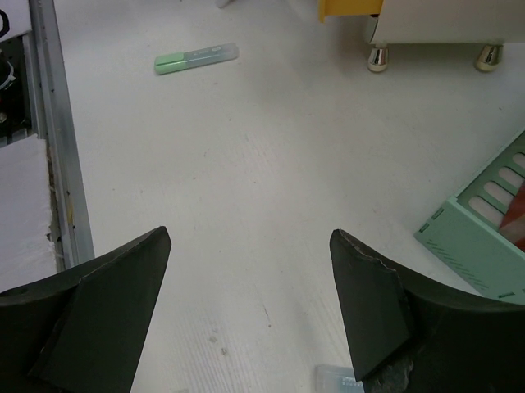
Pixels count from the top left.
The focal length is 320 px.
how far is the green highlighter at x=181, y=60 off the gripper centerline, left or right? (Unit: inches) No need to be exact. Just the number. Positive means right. -4
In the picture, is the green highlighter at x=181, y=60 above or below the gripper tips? above
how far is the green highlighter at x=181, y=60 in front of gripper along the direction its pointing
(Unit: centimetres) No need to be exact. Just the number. 35
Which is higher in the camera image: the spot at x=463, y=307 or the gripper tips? the gripper tips
